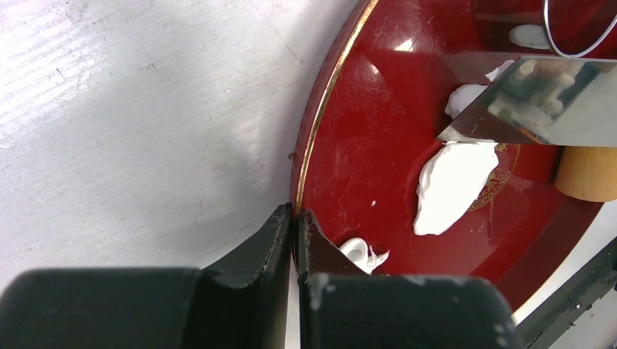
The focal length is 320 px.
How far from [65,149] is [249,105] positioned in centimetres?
6.6

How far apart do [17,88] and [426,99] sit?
0.558 feet

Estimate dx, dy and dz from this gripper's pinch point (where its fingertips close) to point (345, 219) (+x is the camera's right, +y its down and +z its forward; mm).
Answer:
(26, 6, 22)

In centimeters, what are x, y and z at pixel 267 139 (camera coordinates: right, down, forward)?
(-1.7, -1.7, 13.8)

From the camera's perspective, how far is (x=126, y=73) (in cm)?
10.6

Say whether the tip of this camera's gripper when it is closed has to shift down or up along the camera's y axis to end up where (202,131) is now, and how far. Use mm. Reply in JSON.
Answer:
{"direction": "up", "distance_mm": 36}

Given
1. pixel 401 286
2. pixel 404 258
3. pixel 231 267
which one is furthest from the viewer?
pixel 404 258

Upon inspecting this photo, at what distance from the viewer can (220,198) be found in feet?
0.455

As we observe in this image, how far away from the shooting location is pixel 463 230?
233 millimetres

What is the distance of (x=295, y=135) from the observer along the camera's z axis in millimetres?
144

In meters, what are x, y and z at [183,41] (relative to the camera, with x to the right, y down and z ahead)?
(-0.043, -0.048, 0.110)

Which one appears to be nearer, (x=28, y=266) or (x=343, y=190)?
(x=28, y=266)

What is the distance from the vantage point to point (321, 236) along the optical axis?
105 mm

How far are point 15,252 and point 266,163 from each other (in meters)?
0.097

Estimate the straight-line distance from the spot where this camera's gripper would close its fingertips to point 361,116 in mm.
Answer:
56

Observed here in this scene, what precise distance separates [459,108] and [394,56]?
51 millimetres

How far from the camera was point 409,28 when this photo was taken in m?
0.145

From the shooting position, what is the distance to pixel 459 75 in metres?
0.171

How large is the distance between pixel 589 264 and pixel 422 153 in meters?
0.388

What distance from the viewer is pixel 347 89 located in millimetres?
143

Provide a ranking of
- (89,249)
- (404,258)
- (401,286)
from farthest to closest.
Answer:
1. (404,258)
2. (89,249)
3. (401,286)

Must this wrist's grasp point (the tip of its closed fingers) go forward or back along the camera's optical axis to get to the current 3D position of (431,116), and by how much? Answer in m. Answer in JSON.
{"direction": "forward", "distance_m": 0.025}

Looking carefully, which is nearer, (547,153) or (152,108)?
(152,108)

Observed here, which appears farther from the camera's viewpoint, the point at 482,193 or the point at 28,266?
the point at 482,193

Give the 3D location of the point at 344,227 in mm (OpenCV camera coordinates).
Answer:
(21, 27, 173)

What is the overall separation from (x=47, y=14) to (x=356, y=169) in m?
0.132

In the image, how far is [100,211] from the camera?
0.389ft
